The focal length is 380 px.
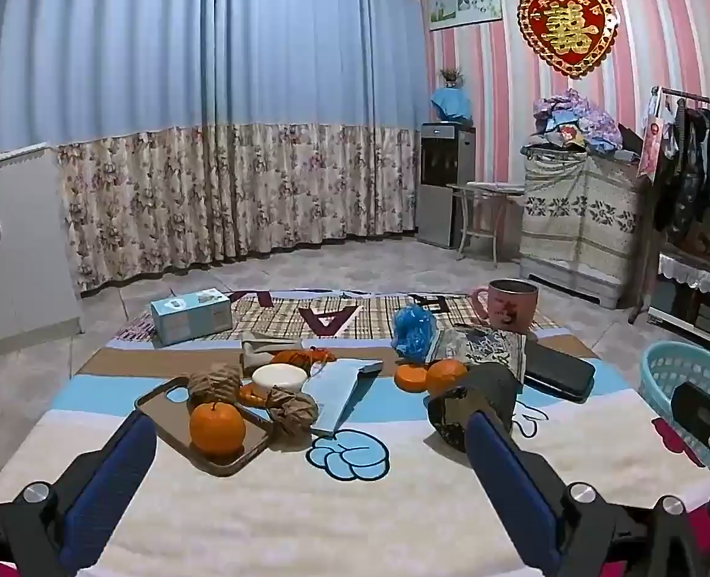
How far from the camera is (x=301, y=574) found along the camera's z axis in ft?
0.631

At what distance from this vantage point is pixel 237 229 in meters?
2.517

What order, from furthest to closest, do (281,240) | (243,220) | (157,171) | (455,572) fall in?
(281,240) > (243,220) > (157,171) > (455,572)

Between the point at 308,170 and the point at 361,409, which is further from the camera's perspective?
the point at 308,170

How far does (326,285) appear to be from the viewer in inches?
85.35

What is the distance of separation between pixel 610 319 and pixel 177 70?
117.33 inches

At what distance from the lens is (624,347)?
1.479m

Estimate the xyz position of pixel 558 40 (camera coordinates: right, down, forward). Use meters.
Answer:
(1.589, -1.848, 2.071)

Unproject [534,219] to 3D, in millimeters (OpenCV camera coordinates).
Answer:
(1180, -452, 2255)

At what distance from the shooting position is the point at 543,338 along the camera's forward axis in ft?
1.725

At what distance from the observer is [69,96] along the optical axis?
5.055ft

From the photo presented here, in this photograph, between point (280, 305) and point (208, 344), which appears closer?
point (208, 344)

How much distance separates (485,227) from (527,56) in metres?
1.476

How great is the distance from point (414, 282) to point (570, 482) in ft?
6.560

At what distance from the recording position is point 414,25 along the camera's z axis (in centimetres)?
288.3

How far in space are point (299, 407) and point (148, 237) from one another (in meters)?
2.269

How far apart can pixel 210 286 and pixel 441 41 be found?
293.3cm

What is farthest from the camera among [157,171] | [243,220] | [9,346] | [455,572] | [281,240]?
[281,240]

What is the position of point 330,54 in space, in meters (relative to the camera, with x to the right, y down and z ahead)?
(-0.134, -1.813, 2.530)

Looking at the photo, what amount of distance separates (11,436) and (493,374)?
1354 mm

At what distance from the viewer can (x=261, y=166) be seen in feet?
8.186

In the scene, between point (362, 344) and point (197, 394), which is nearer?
point (197, 394)

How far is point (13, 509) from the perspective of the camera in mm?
43
